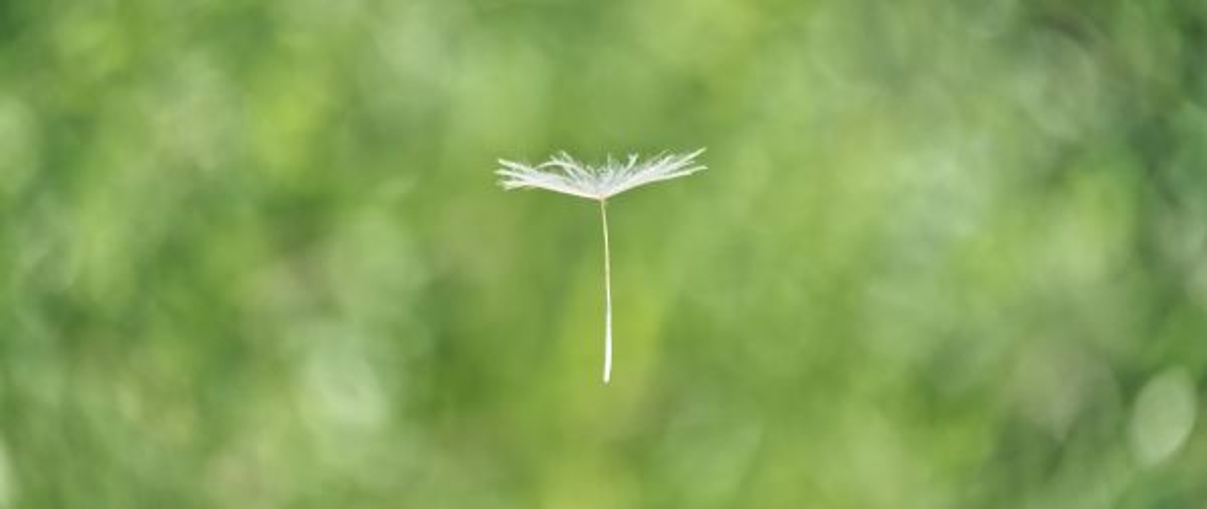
Q: Would a ruler show the dandelion seed as wider than 3 centimetres?
A: no
Q: Give the true size of the seed stem along its longest axis. Answer in a sentence.
A: It measures roughly 1.2 centimetres.
